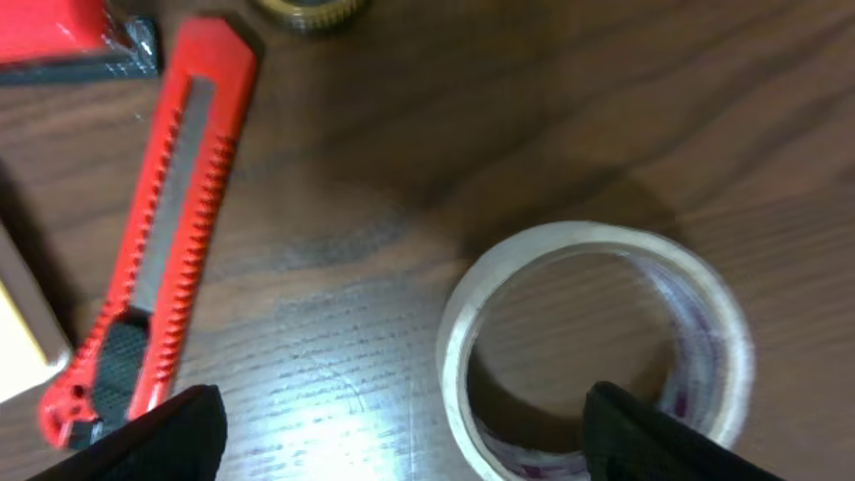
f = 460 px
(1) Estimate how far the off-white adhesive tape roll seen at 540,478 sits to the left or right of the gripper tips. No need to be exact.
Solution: Right 5 cm.
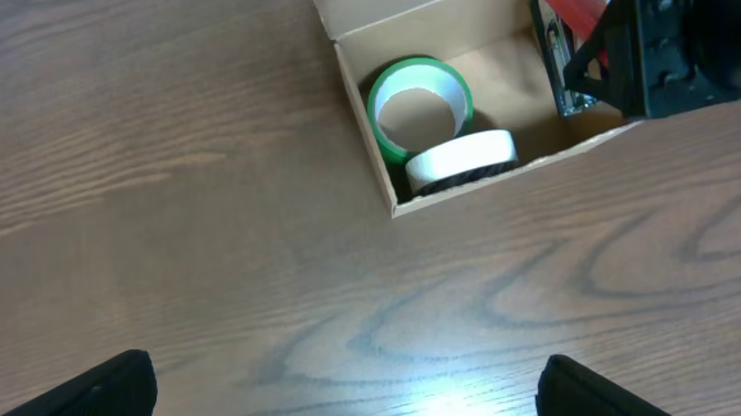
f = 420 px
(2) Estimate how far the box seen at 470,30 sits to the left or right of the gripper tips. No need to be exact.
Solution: Right 11 cm.
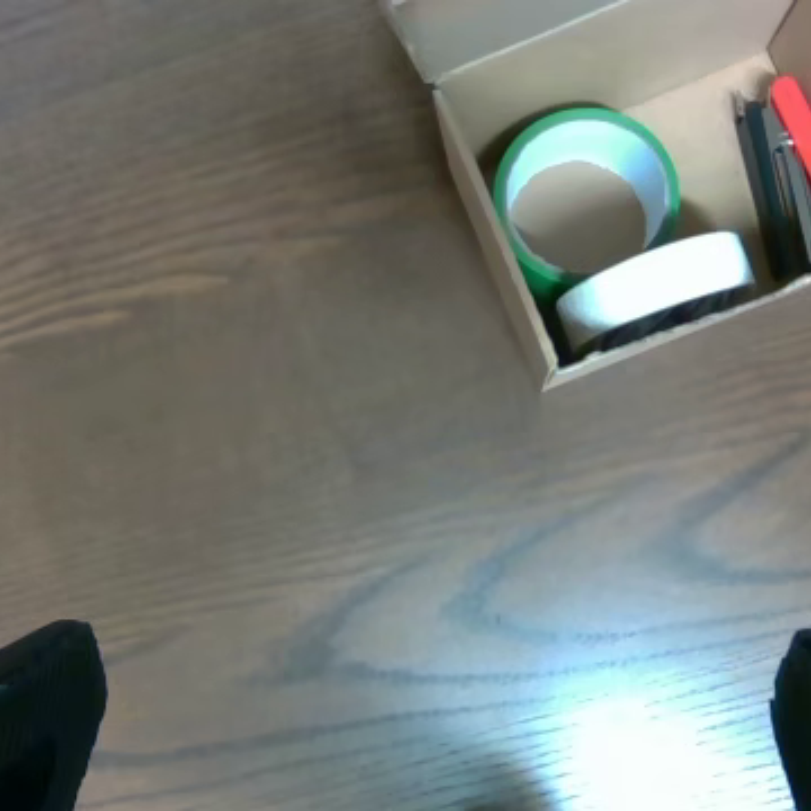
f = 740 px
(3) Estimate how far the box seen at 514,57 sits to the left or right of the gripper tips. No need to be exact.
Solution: Right 4 cm.
